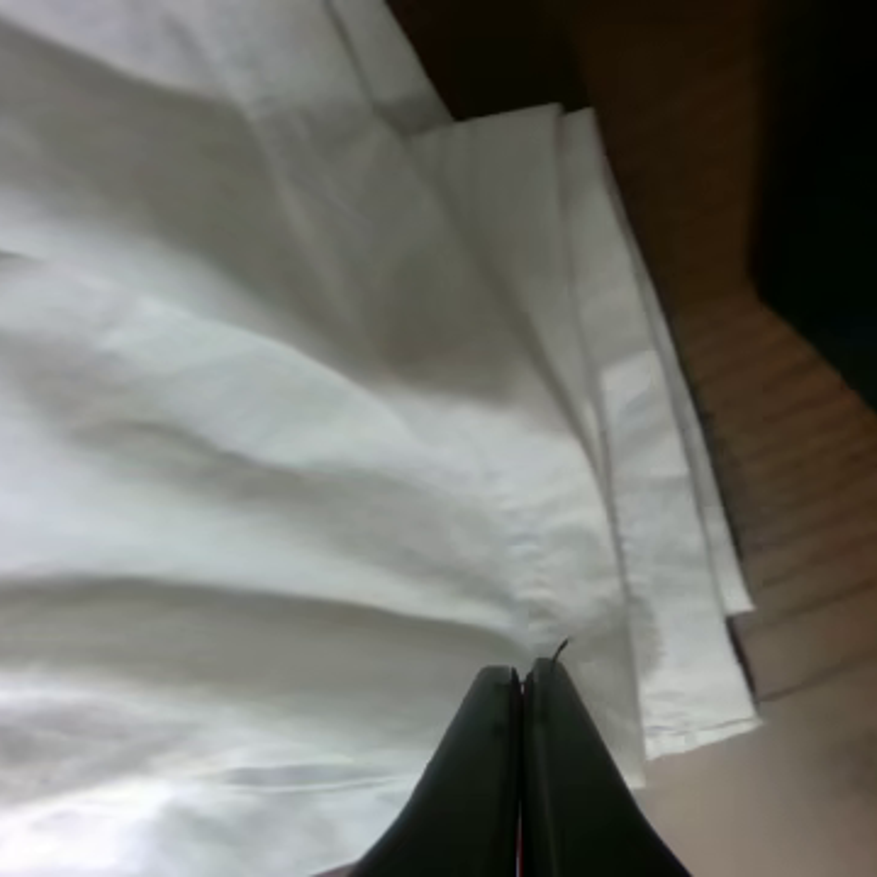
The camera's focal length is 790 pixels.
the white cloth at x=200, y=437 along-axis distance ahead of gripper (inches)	2.5
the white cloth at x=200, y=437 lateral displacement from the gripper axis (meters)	left 0.061
